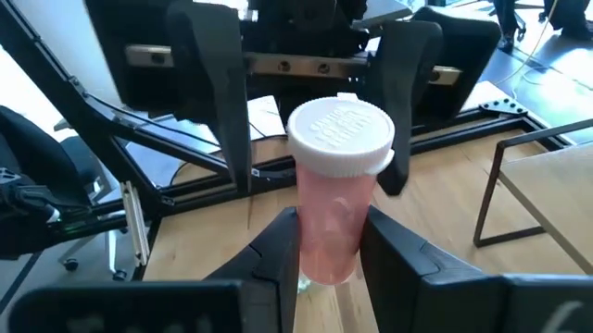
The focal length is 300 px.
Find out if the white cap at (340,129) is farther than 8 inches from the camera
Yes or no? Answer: No.
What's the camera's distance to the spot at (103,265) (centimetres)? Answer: Approximately 163.8 centimetres.
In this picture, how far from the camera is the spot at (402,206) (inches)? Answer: I'd estimate 19.5 inches.
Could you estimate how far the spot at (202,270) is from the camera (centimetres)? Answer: That's 48.9 centimetres.
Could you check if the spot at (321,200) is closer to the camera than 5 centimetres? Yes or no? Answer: No.
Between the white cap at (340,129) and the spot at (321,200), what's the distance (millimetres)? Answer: approx 20 millimetres
